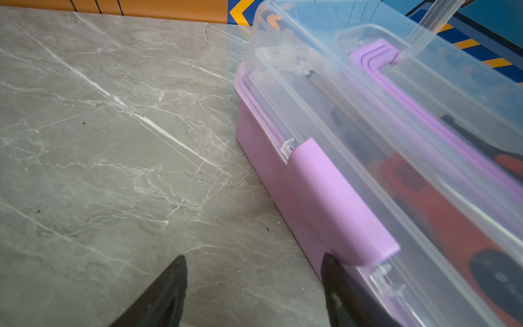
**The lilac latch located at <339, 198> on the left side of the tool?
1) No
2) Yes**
1

